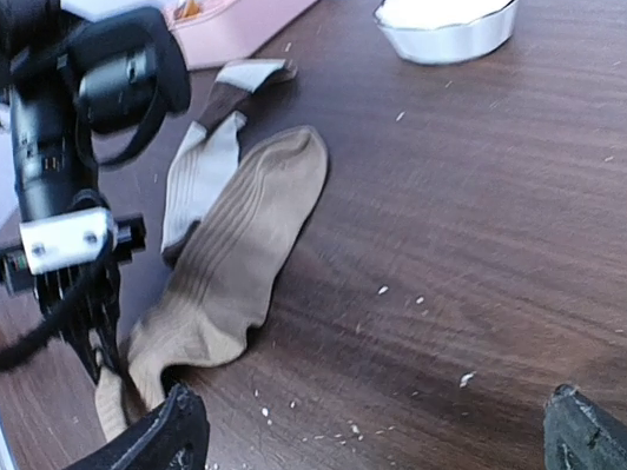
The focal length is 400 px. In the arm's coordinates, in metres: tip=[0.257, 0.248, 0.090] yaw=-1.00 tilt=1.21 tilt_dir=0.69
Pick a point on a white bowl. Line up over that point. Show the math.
White bowl: pixel (447, 44)
Going straight down, the gripper lands at: (430, 456)
Error right in the image ≈ 0.056 m
Error up in the image ≈ 0.298 m
Image right, in the arm's axes = (cos(yaw), sin(yaw)) = (cos(-1.00), sin(-1.00)) = (0.540, -0.841)
Image up, in the arm's axes = (-sin(yaw), cos(yaw)) = (0.841, 0.540)
Move = error right × image right + error up × image up = 0.056 × (0.540, -0.841) + 0.298 × (0.841, 0.540) = (0.281, 0.114) m
Goal = tip + move = (0.257, 0.248) + (0.281, 0.114) = (0.538, 0.362) m
Distance to move = √(0.281² + 0.114²) = 0.303 m
Lined up before the move (within 0.02 m)? 0.303 ≥ 0.02, so no
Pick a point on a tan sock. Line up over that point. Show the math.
Tan sock: pixel (216, 297)
Going straight down, the gripper lands at: (430, 456)
Error right in the image ≈ -0.129 m
Error up in the image ≈ 0.102 m
Image right, in the arm's axes = (cos(yaw), sin(yaw)) = (cos(-1.00), sin(-1.00)) = (0.540, -0.841)
Image up, in the arm's axes = (-sin(yaw), cos(yaw)) = (0.841, 0.540)
Move = error right × image right + error up × image up = -0.129 × (0.540, -0.841) + 0.102 × (0.841, 0.540) = (0.016, 0.164) m
Goal = tip + move = (0.257, 0.248) + (0.016, 0.164) = (0.273, 0.412) m
Distance to move = √(0.016² + 0.164²) = 0.165 m
Lined up before the move (within 0.02 m)? 0.165 ≥ 0.02, so no
